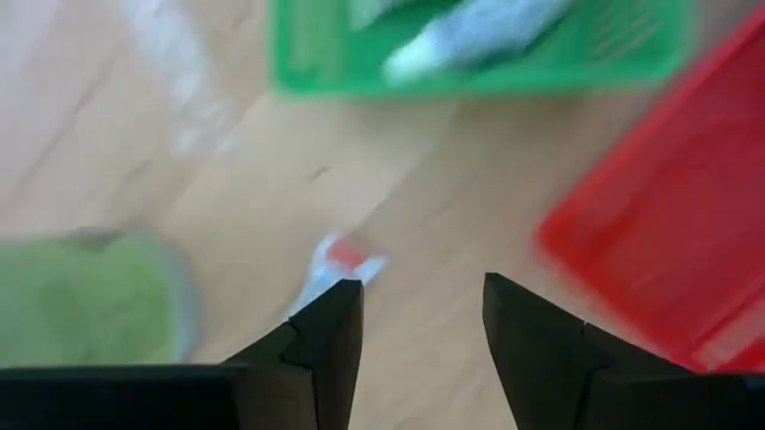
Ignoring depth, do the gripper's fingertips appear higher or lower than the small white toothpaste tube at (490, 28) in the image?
lower
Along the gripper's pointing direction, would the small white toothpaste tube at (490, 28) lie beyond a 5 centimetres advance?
yep
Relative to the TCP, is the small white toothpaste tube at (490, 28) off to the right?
yep
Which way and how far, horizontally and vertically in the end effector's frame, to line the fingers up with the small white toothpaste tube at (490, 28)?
3.7 centimetres right / 7.7 centimetres up
